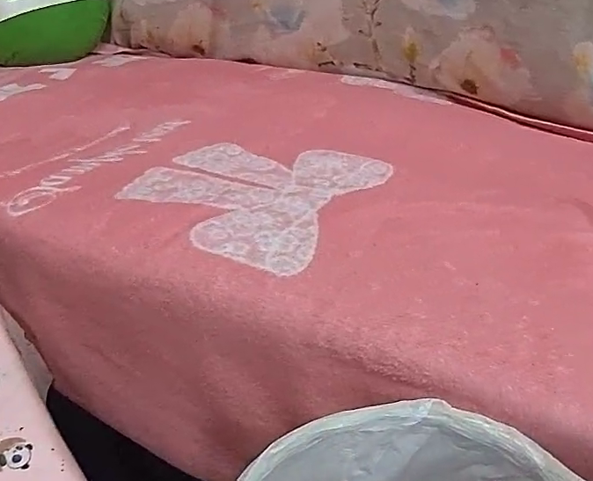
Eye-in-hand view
- Quick one: depth of the spot at pixel [109, 298]? Report lengths in centimetres. No need to be exact.
- 45 cm
- Depth reading at the spot at pixel [471, 178]? Report lengths in centimetres. No need to be exact.
- 62 cm
- The spot at pixel [268, 107] — depth? Report lengths in centimetres. No need to be exact.
- 78 cm
- i need the depth for the spot at pixel [571, 174]
Report lengths in centimetres. No need to be exact.
- 68 cm
- how far away is the spot at pixel [109, 298] from the spot at pixel [519, 136]
Report lengths in centimetres. No need to be exact.
- 64 cm
